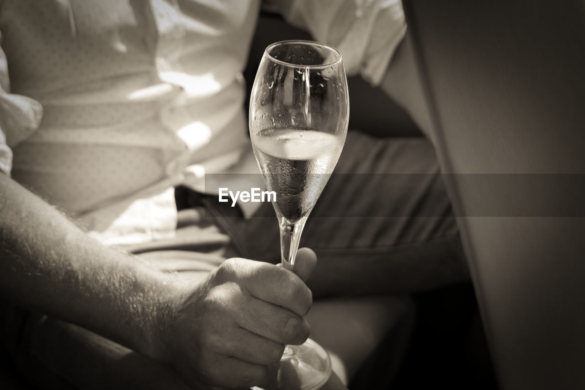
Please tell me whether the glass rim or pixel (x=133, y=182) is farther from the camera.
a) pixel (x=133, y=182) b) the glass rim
a
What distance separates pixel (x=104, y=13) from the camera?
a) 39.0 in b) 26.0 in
b
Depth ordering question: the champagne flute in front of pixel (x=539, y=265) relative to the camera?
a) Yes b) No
b
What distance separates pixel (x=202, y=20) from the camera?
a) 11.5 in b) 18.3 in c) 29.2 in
c
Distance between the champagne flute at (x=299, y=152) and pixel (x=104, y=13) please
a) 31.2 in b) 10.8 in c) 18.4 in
b
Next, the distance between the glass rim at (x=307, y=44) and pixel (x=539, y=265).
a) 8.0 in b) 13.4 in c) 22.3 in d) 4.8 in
a
